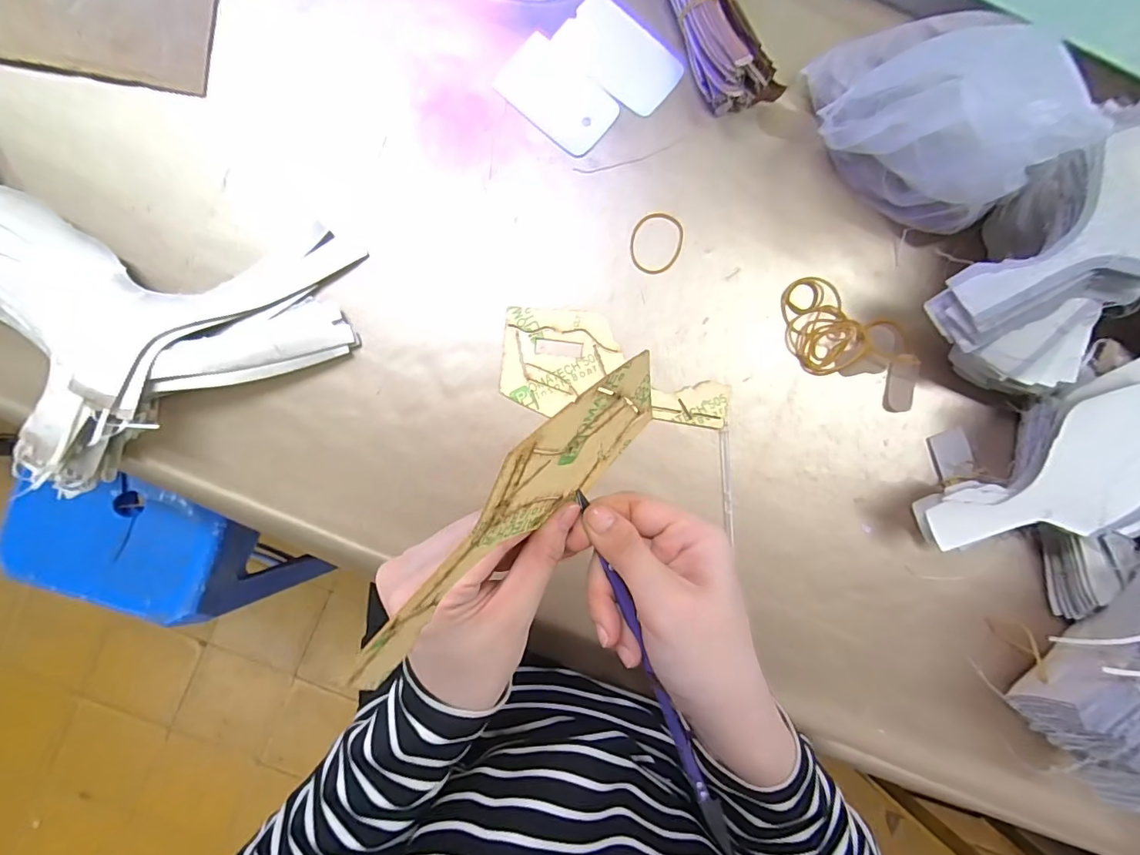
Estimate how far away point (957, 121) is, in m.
0.262
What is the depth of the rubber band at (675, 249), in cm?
35.9
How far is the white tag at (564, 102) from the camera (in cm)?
35.6
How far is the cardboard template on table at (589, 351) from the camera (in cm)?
35.7
